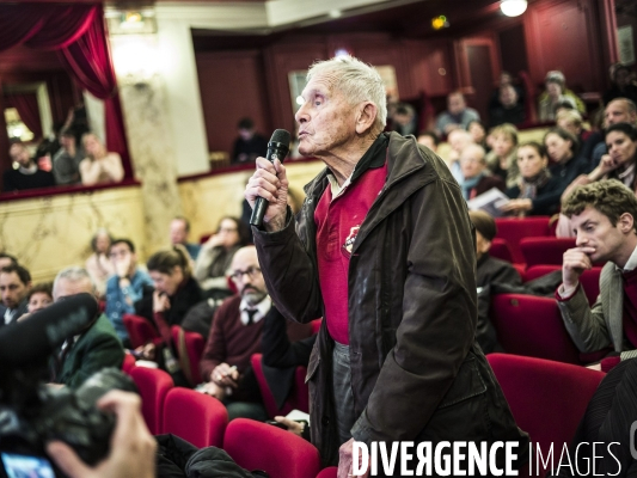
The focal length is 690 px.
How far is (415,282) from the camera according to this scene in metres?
1.41

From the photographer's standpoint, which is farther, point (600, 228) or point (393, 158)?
point (600, 228)

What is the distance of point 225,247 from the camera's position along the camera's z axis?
15.4ft

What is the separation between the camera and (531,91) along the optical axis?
9096 millimetres

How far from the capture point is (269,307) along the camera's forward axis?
117 inches

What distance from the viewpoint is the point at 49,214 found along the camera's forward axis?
6432mm

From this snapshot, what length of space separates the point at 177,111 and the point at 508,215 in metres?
4.38

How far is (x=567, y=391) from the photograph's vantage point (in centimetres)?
182

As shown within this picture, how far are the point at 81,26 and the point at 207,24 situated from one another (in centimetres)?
175

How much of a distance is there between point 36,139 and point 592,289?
8.47 m

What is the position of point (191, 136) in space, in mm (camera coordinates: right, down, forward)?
(-1460, -1178, 7969)

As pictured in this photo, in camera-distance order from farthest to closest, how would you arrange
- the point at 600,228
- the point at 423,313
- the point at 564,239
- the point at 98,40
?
the point at 98,40
the point at 564,239
the point at 600,228
the point at 423,313

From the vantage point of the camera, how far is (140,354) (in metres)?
3.65

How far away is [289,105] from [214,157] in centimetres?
152

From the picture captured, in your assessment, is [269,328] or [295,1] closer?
[269,328]

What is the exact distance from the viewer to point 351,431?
142 centimetres

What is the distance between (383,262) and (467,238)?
194 mm

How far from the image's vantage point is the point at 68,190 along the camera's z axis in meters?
6.56

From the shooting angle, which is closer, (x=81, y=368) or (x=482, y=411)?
(x=482, y=411)

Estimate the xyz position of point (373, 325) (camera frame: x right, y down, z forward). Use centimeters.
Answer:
(12, 18, 146)

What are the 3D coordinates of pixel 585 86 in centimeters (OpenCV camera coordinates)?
(284, -162, 744)

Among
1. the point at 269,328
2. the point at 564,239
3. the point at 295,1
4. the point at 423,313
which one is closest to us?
the point at 423,313

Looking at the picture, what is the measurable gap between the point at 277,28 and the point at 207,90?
4.35 feet
